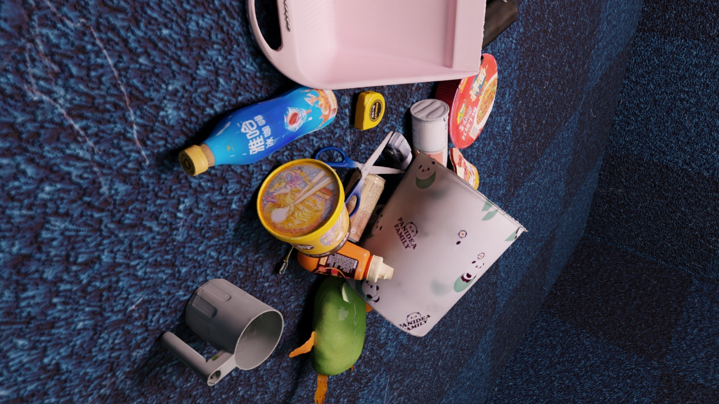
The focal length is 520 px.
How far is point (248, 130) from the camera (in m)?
0.588
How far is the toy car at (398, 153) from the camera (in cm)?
95.0
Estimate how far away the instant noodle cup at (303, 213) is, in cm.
72.5
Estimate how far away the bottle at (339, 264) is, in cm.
80.4
